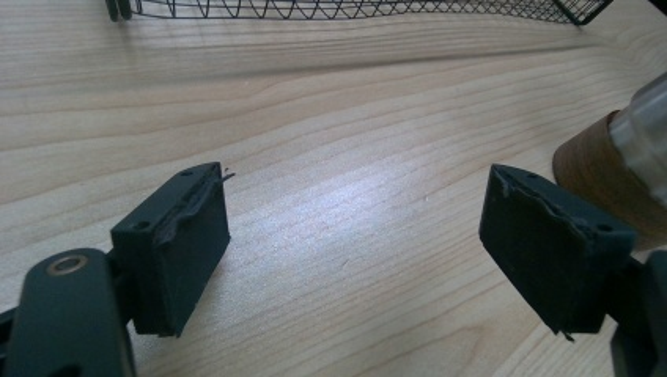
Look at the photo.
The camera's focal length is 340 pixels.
<question>How far from the spot at <195, 146> is the spot at <537, 88>? Report lengths in cm. Return JSON.</question>
<answer>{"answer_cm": 21.9}</answer>
<question>Let me know how far beyond the spot at <279, 36> the spot at <650, 47> sits along the viewing direction. Report lengths in cm. Return JSON.</question>
<answer>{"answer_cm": 17.0}</answer>
<question>I'd like to know how much farther the spot at <346, 71> is than the spot at <195, 203> from where the camera is. Report lengths in cm. Return JSON.</question>
<answer>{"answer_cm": 9.3}</answer>
<question>How far does the spot at <540, 289> lie from the point of view of this shot? Report lengths in cm. Return JSON.</question>
<answer>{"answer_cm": 8.0}</answer>
<question>Estimate depth: the spot at <537, 88>. Report lengths in cm. Return JSON.</question>
<answer>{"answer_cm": 22.7}</answer>
<question>What's the as-the-crow-flies distance from the spot at <279, 36> to the spot at <195, 203>? Report lengths in cm. Return JSON.</question>
<answer>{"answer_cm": 11.9}</answer>
<question>Estimate the camera's range to the spot at <195, 146>. Report lengths in cm. Return JSON.</question>
<answer>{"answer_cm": 12.7}</answer>
<question>Estimate how far the spot at <650, 47> lies from the spot at <346, 71> in the physical scene. Report lengths in cm. Return JSON.</question>
<answer>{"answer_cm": 36.1}</answer>
